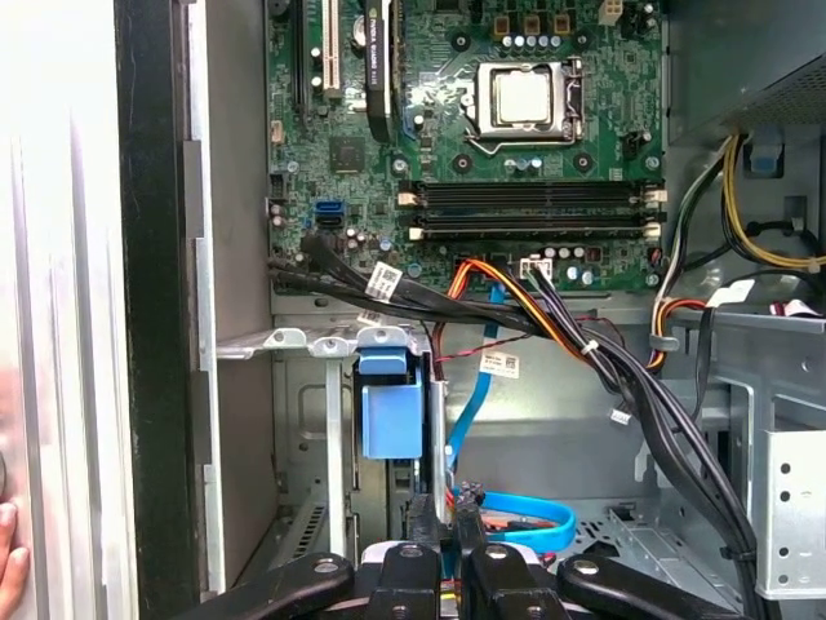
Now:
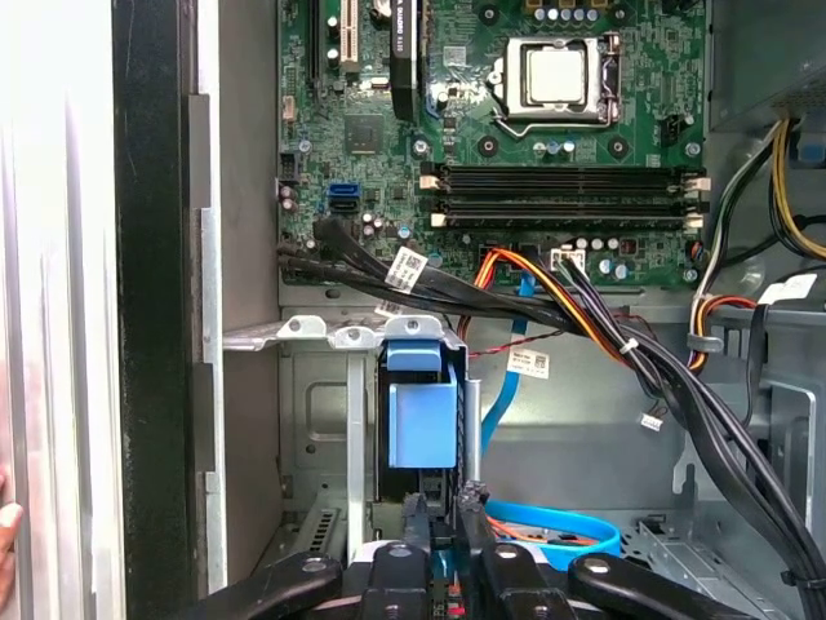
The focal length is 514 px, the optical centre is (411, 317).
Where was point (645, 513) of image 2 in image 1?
[617, 501]
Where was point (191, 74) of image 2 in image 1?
[185, 123]
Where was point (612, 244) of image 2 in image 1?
[578, 253]
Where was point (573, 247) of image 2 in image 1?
[541, 256]
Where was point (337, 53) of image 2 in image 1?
[320, 81]
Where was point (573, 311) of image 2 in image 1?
[538, 316]
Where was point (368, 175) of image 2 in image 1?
[352, 192]
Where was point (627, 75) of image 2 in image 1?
[590, 95]
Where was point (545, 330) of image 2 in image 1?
[514, 333]
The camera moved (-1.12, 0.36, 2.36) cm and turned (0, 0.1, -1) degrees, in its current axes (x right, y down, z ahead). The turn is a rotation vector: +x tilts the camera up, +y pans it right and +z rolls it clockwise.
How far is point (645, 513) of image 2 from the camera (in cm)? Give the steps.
Match in image 1: (617, 501)
Lens distortion: small
Without the rotation = (617, 501) rotated by (0, -0.1, 1) degrees = (613, 504)
Disparity in x = 613 - 645 = -32 px
Pixels from centre = 613 - 411 = 202 px
Depth = (focal length · move right - pixels from centre · move ahead) / disparity = (514 · (-1.12) - 202 · 2.36) / (-32) = (-575.68 - 476.72) / (-32) = -1052.4 / (-32) = 32.9 cm
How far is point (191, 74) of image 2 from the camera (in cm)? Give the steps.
Match in image 1: (185, 123)
Lens distortion: small
Without the rotation = (185, 123) rotated by (0, -0.1, 1) degrees = (187, 119)
Disparity in y = 119 - 74 = 45 px
Pixels from centre = 119 - 317 = -198 px
Depth = (focal length · move down - pixels from centre · move ahead) / disparity = (514 · 0.36 - (-198) · 2.36) / 45 = (185.04 - (-467.28)) / 45 = 652.32 / 45 = 14.5 cm
